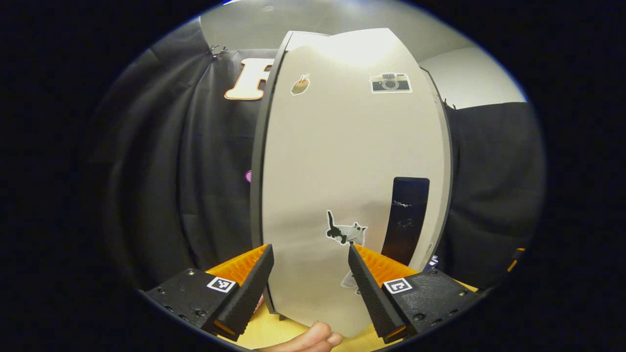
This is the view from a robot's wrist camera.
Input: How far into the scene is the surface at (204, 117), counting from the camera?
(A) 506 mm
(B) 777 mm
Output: (A) 506 mm
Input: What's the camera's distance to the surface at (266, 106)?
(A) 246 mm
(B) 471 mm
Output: (A) 246 mm
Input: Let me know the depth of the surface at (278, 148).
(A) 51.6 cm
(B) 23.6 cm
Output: (B) 23.6 cm
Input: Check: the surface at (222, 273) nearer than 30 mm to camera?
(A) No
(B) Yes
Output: (A) No
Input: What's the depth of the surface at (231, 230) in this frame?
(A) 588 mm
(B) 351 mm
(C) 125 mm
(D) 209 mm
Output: (A) 588 mm
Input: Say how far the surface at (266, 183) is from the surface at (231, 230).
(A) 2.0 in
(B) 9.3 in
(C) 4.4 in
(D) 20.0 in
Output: (D) 20.0 in
